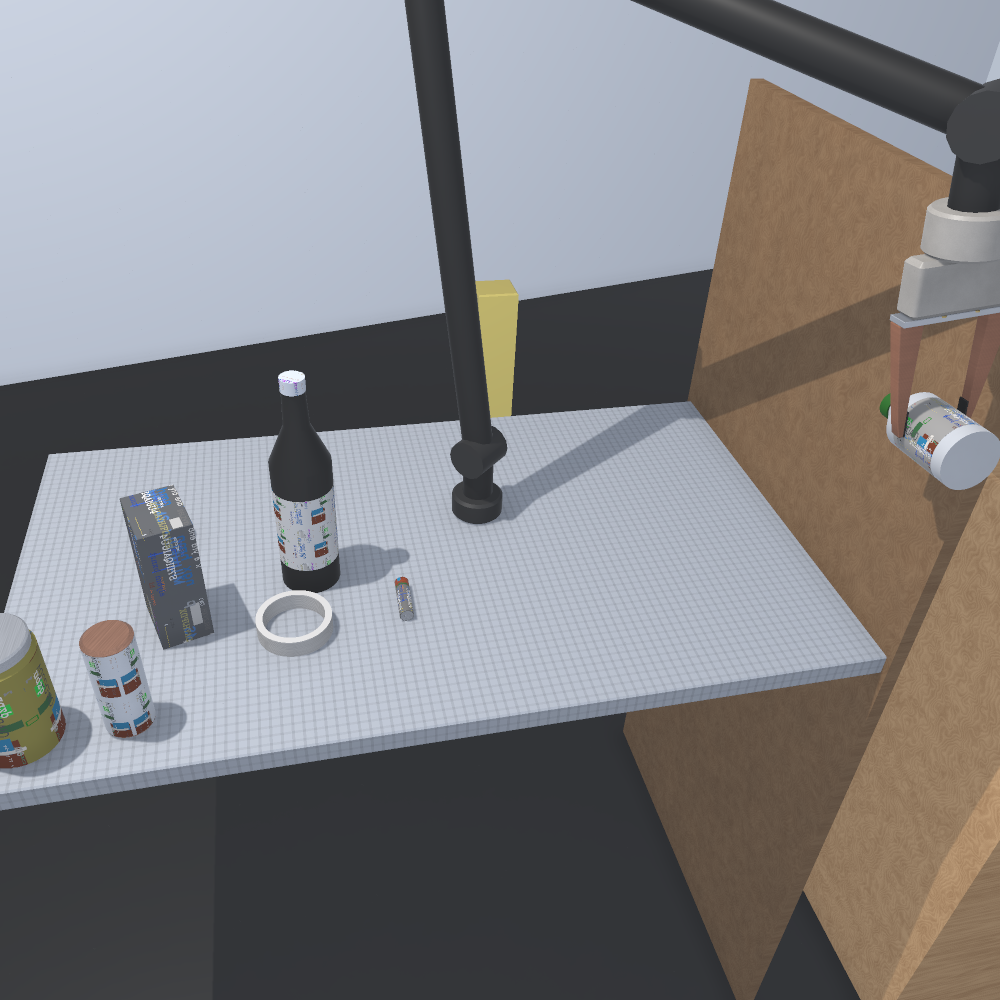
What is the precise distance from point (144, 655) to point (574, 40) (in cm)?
327.6

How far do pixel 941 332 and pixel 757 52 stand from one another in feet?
1.23

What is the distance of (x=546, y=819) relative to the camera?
6.569 feet

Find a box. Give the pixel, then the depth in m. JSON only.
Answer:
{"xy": [168, 565], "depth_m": 1.040}

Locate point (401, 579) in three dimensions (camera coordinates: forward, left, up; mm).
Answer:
(1198, 129, -104)

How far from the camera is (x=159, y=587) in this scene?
1050mm

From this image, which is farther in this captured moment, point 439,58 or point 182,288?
point 182,288

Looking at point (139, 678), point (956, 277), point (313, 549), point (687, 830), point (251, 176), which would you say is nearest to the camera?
point (956, 277)

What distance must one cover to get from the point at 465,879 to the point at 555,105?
3021mm

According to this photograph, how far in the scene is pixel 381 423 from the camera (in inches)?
128.78

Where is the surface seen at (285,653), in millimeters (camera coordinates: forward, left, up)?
(1101, 259, -185)

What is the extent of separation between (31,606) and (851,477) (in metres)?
1.06

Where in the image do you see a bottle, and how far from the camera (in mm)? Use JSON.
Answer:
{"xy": [303, 495], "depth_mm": 1100}

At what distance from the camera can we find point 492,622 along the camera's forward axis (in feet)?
3.83

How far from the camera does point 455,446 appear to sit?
1.27m

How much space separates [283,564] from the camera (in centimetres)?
118.3

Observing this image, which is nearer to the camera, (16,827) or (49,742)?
(49,742)

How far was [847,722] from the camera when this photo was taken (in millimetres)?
1253

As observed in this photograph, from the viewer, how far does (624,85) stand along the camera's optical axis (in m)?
3.80
